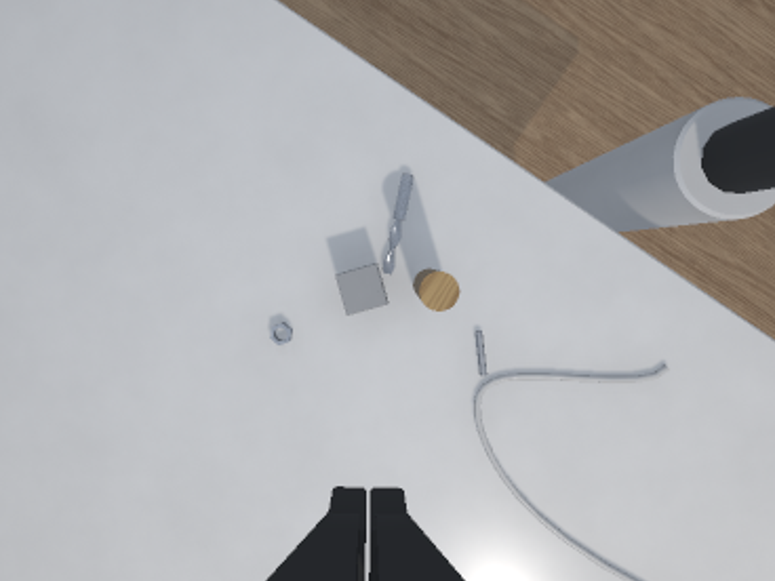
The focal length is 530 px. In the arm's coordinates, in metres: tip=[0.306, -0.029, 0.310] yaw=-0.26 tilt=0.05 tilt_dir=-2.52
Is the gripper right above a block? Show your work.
Block: at (361, 289)
Going straight down, the gripper lands at: (381, 332)
Gap right in the image ≈ -0.015 m
Gap up in the image ≈ 0.036 m
Image right, in the arm's axes = (cos(yaw), sin(yaw)) = (cos(-0.26), sin(-0.26)) = (0.966, -0.257)
Image up, in the arm's axes = (-sin(yaw), cos(yaw)) = (0.257, 0.966)
Move = gap right × image right + gap up × image up = -0.015 × (0.966, -0.257) + 0.036 × (0.257, 0.966) = (-0.005, 0.039) m
Goal = tip + move = (0.306, -0.029) + (-0.005, 0.039) = (0.301, 0.010) m
Length of the move = √((-0.005)² + 0.039²) = 0.039 m
Lined up (within 0.02 m)? 0.039 ≥ 0.02, so no
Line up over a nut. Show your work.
Nut: at (287, 329)
Going straight down, the gripper lands at: (381, 332)
Gap right in the image ≈ -0.075 m
Gap up in the image ≈ 0.002 m
Image right, in the arm's axes = (cos(yaw), sin(yaw)) = (cos(-0.26), sin(-0.26)) = (0.966, -0.257)
Image up, in the arm's axes = (-sin(yaw), cos(yaw)) = (0.257, 0.966)
Move = gap right × image right + gap up × image up = -0.075 × (0.966, -0.257) + 0.002 × (0.257, 0.966) = (-0.072, 0.021) m
Goal = tip + move = (0.306, -0.029) + (-0.072, 0.021) = (0.234, -0.008) m
Length of the move = √((-0.072)² + 0.021²) = 0.075 m
Lined up to begin with (within 0.02 m)? 0.075 ≥ 0.02, so no
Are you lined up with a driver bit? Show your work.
Driver bit: at (481, 352)
Going straight down, the gripper lands at: (381, 332)
Gap right in the image ≈ 0.081 m
Gap up in the image ≈ -0.015 m
Image right, in the arm's axes = (cos(yaw), sin(yaw)) = (cos(-0.26), sin(-0.26)) = (0.966, -0.257)
Image up, in the arm's axes = (-sin(yaw), cos(yaw)) = (0.257, 0.966)
Move = gap right × image right + gap up × image up = 0.081 × (0.966, -0.257) + (-0.015) × (0.257, 0.966) = (0.074, -0.035) m
Goal = tip + move = (0.306, -0.029) + (0.074, -0.035) = (0.380, -0.064) m
Length of the move = √(0.074² + (-0.035)²) = 0.082 m
Lined up (within 0.02 m)? 0.082 ≥ 0.02, so no
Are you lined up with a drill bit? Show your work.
Drill bit: at (399, 217)
Going straight down, the gripper lands at: (381, 332)
Gap right in the image ≈ 0.013 m
Gap up in the image ≈ 0.091 m
Image right, in the arm's axes = (cos(yaw), sin(yaw)) = (cos(-0.26), sin(-0.26)) = (0.966, -0.257)
Image up, in the arm's axes = (-sin(yaw), cos(yaw)) = (0.257, 0.966)
Move = gap right × image right + gap up × image up = 0.013 × (0.966, -0.257) + 0.091 × (0.257, 0.966) = (0.036, 0.085) m
Goal = tip + move = (0.306, -0.029) + (0.036, 0.085) = (0.342, 0.056) m
Length of the move = √(0.036² + 0.085²) = 0.092 m
Lined up (within 0.02 m)? 0.092 ≥ 0.02, so no
